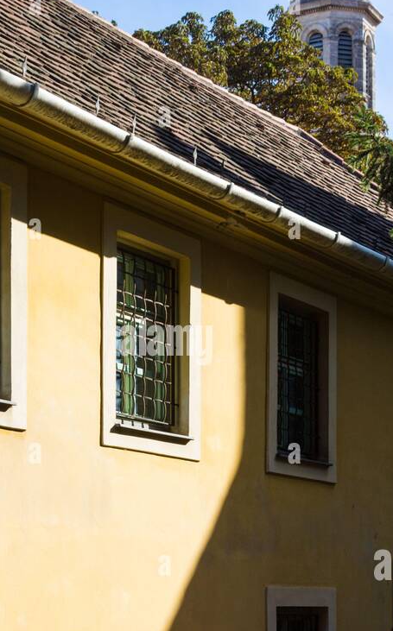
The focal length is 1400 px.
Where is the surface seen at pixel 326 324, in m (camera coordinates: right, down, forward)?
(1.25, 0.09, 13.49)

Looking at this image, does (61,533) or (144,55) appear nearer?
(61,533)

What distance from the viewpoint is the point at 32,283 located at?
9.72m

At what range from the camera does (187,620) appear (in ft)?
36.0

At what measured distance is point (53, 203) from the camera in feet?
33.0

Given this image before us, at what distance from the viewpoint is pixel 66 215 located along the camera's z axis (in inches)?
401

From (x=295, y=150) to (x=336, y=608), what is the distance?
5.90m

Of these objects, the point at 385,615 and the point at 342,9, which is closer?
the point at 385,615

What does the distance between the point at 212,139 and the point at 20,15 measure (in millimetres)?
2312

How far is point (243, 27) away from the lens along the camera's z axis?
28.6m

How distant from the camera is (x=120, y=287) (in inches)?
430

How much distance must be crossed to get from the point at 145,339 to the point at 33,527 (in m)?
2.17

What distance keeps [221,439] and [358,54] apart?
53.2m

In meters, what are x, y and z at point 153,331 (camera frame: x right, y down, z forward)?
(-0.35, 0.12, 11.21)

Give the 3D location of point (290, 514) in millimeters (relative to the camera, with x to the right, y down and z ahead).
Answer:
(849, 1790, 12560)

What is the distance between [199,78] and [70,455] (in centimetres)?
798

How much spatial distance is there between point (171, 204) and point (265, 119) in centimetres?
674

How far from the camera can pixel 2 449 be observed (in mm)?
9285

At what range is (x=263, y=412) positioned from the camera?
12.3m

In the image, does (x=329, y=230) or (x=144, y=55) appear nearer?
(x=329, y=230)

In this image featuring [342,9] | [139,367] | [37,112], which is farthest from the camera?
[342,9]

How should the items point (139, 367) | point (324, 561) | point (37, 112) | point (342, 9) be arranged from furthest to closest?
1. point (342, 9)
2. point (324, 561)
3. point (139, 367)
4. point (37, 112)

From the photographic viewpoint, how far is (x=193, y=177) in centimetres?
1066
